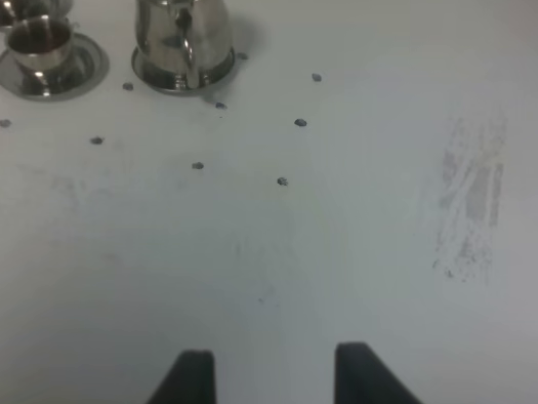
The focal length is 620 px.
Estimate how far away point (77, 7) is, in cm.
63.2
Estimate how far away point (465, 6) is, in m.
0.65
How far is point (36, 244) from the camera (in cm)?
44.8
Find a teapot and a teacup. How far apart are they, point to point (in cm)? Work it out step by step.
Teapot: pixel (179, 26), depth: about 51.7 cm
Teacup: pixel (38, 40), depth: about 53.8 cm
Gap across the image: about 12.3 cm
Depth gap = 53.8 - 51.7 = 2.1 cm
Distance = sqrt(gap across the image^2 + depth gap^2) = sqrt(12.3^2 + 2.1^2) = 12.5 cm
